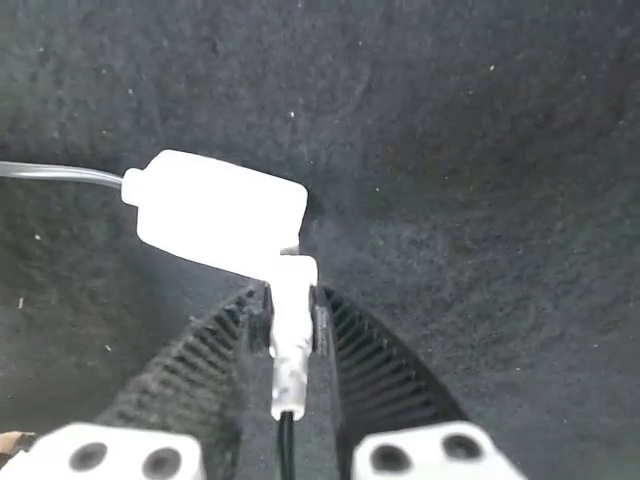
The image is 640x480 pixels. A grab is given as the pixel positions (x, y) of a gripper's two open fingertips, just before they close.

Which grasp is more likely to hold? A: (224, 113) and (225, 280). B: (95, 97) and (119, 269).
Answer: A

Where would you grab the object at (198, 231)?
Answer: [[207, 267], [223, 128]]

